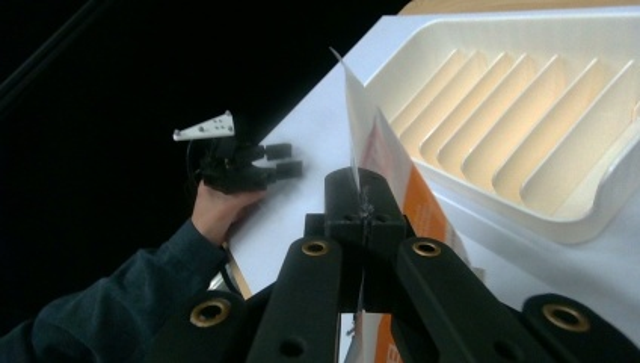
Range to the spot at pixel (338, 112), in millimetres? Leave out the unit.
526
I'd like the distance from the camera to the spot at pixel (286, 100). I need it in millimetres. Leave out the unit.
1319
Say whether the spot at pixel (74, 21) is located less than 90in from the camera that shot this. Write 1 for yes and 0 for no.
1
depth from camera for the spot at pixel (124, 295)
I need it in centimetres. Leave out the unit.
42.5
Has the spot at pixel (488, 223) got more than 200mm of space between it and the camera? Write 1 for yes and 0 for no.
1
